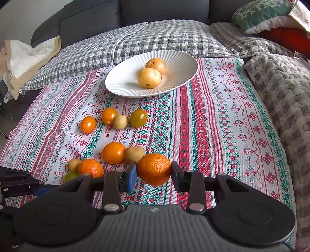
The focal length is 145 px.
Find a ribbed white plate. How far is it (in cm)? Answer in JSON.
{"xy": [124, 85], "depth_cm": 30.8}
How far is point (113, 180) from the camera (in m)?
0.08
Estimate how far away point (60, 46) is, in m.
0.85
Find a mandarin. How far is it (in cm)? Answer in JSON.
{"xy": [154, 168], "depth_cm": 12.1}
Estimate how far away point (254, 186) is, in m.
0.14
